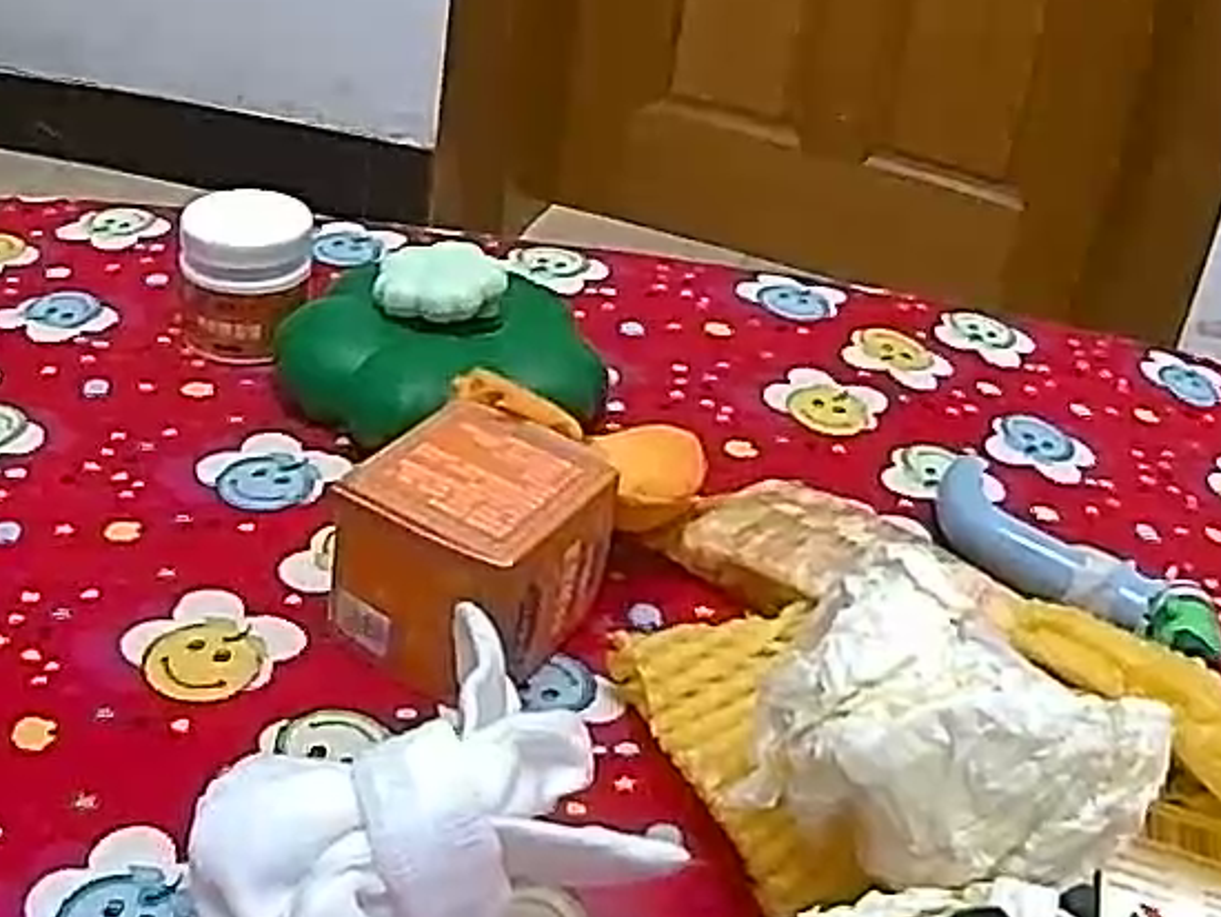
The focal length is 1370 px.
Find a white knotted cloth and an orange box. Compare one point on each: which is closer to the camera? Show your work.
White knotted cloth: pixel (378, 875), depth ≈ 21.7 cm
Orange box: pixel (467, 531), depth ≈ 27.8 cm
Depths: 21.7 < 27.8
Answer: white knotted cloth
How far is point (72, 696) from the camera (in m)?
0.289
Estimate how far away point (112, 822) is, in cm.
26.2
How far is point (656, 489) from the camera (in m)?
0.315
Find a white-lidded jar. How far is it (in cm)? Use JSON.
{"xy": [249, 271], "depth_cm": 39.6}
